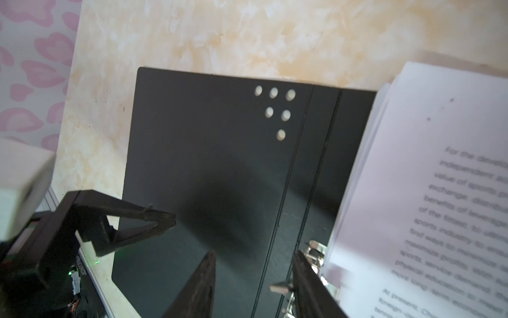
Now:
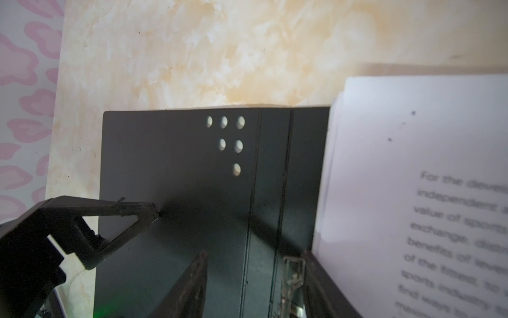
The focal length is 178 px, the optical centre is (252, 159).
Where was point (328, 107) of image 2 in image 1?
[374, 92]
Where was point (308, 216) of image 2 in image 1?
[341, 176]
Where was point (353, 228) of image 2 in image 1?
[378, 187]
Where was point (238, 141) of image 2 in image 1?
[286, 111]
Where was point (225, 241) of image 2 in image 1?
[262, 193]
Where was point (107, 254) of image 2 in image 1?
moved
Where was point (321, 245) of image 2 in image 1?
[350, 199]
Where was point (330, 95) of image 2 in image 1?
[377, 82]
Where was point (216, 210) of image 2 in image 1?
[256, 167]
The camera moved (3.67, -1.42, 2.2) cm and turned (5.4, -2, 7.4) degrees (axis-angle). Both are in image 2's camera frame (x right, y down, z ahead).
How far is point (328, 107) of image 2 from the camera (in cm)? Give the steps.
Match in image 1: (374, 92)
Lens distortion: small
With the camera's turn undone = (374, 92) rotated by (-5.4, 2, -7.4) degrees = (370, 94)
Disparity in x = 370 - 328 = 42 px
Pixels from centre = 370 - 252 = 118 px
Depth = (focal length · move right - pixels from centre · move ahead) / disparity = (178 · 3.67 - 118 · 2.2) / 42 = (653.26 - 259.6) / 42 = 393.66 / 42 = 9.4 cm
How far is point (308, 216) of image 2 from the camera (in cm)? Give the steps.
Match in image 1: (341, 176)
Lens distortion: small
With the camera's turn undone = (341, 176) rotated by (-5.4, 2, -7.4) degrees = (352, 181)
Disparity in x = 352 - 308 = 44 px
Pixels from centre = 352 - 252 = 100 px
Depth = (focal length · move right - pixels from centre · move ahead) / disparity = (178 · 3.67 - 100 · 2.2) / 44 = (653.26 - 220) / 44 = 433.26 / 44 = 9.8 cm
